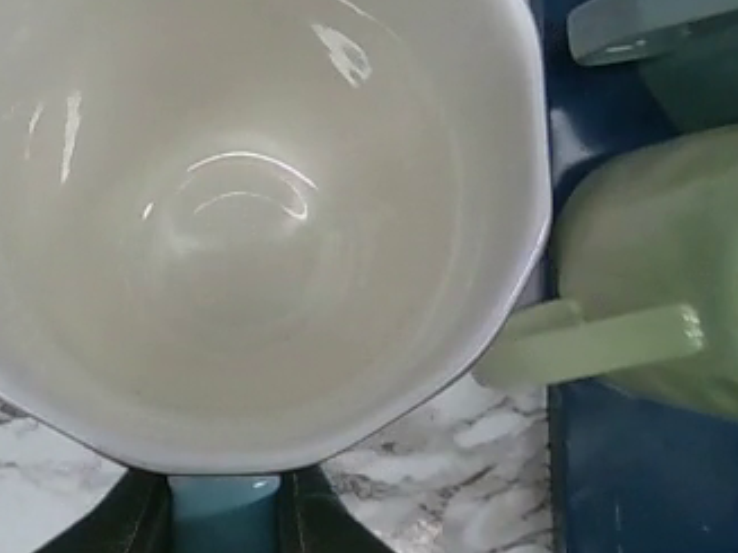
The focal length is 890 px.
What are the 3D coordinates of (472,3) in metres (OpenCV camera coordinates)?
(0.012, -0.033, 0.112)

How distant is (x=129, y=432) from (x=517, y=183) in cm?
5.8

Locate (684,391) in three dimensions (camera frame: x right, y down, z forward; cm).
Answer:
(8.7, 3.3, 25.5)

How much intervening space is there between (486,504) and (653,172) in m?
0.12

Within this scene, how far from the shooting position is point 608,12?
261 mm

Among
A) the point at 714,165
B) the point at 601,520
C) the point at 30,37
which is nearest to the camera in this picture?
the point at 30,37

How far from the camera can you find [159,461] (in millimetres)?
105

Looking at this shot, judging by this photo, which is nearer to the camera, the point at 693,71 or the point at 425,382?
the point at 425,382

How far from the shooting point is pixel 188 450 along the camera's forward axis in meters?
0.11

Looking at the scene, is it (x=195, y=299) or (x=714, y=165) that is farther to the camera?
(x=714, y=165)

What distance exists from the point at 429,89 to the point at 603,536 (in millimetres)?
231

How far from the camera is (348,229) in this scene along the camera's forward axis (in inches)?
5.20

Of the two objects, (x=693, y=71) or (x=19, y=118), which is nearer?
(x=19, y=118)

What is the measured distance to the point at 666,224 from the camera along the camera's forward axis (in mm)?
248

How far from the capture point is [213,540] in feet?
0.32

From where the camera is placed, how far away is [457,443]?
0.30m

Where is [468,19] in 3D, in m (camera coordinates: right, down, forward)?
(0.012, -0.031, 0.114)

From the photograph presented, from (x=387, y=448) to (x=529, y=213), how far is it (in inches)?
7.42

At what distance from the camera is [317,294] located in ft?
0.43

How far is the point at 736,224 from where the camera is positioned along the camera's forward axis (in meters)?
0.23

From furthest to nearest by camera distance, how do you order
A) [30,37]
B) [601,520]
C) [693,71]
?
[601,520], [693,71], [30,37]

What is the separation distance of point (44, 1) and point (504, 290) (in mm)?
68
